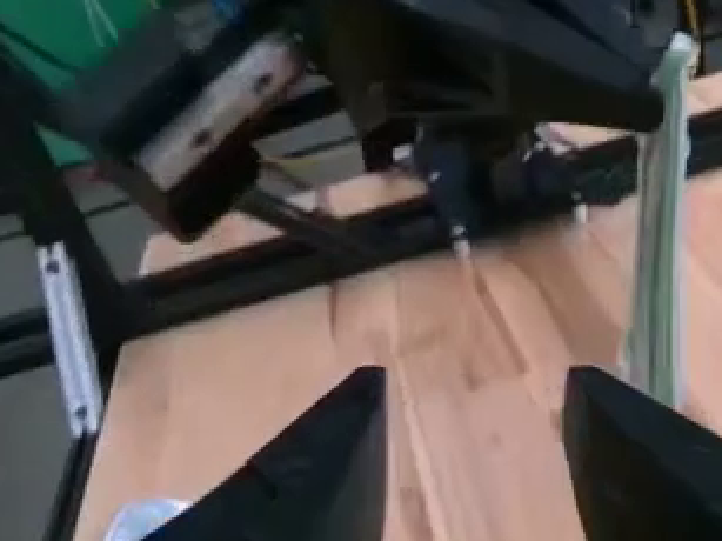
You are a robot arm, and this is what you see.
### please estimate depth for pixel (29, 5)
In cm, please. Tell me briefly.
Measured from the camera, pixel (29, 5) is 321.5 cm away.

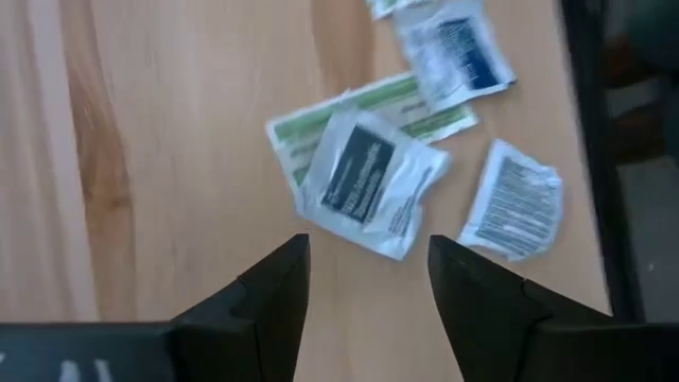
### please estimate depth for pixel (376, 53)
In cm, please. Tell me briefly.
Measured from the camera, pixel (376, 53) is 15.0 cm away.

